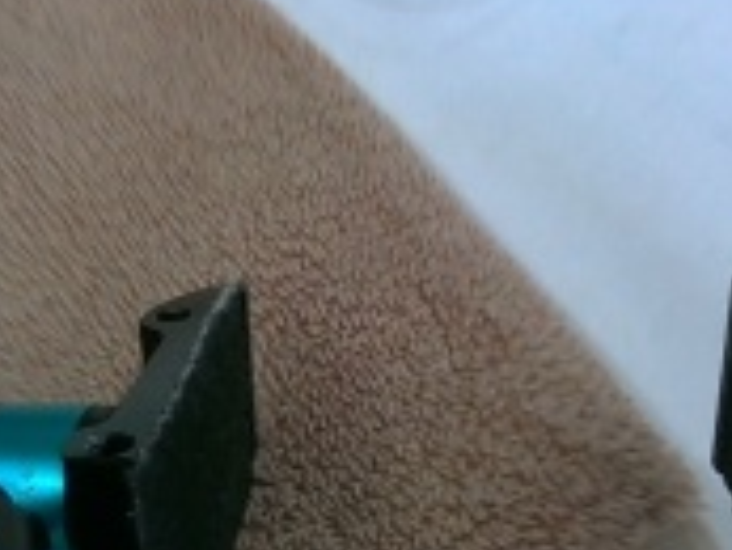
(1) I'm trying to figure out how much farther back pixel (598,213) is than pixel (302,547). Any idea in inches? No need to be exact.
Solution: 2 inches
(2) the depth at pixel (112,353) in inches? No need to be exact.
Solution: 5 inches
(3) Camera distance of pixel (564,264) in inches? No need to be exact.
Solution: 6 inches
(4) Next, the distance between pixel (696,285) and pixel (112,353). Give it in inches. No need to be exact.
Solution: 4 inches
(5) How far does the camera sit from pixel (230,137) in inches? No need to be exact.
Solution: 6 inches
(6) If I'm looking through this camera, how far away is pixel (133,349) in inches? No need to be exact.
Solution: 5 inches
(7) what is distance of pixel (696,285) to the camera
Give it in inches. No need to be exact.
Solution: 6 inches
